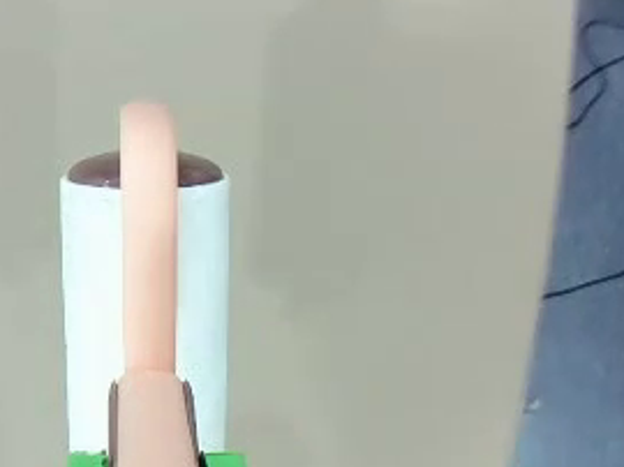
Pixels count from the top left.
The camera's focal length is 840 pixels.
> i need the depth for the roll seen at (91, 306)
Report lengths in centimetres. A rough figure will do.
19
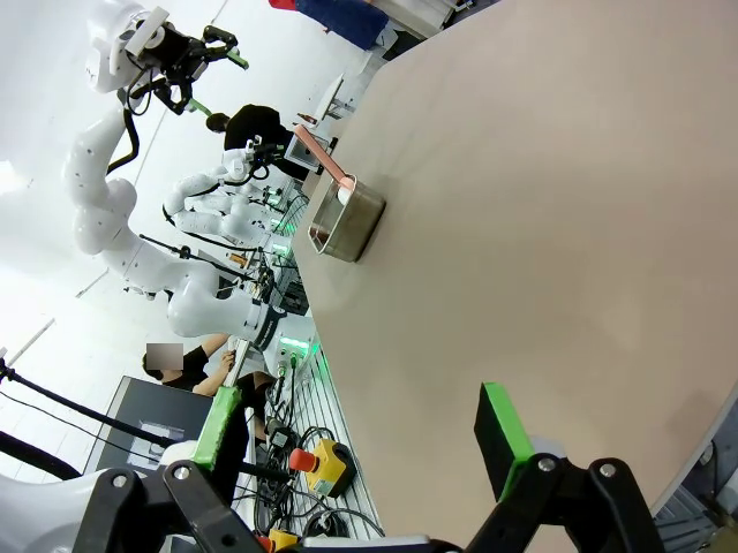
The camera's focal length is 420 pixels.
> i need the depth for the pan seen at (347, 220)
Report lengths in centimetres. A rough figure will do.
58
